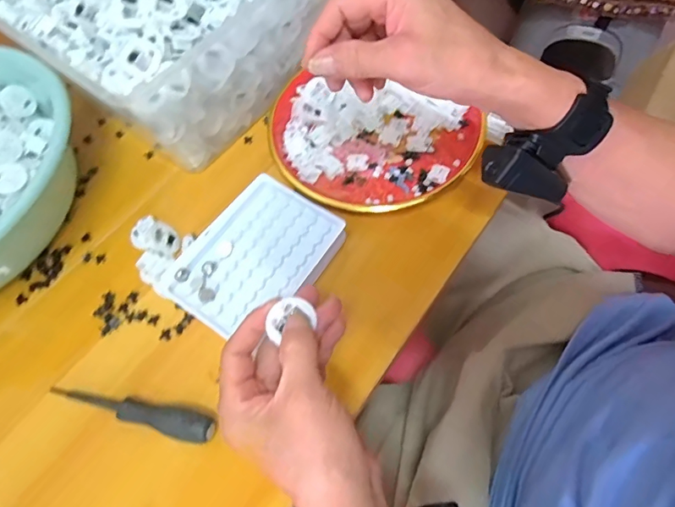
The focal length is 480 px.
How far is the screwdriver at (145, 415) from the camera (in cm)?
37.4
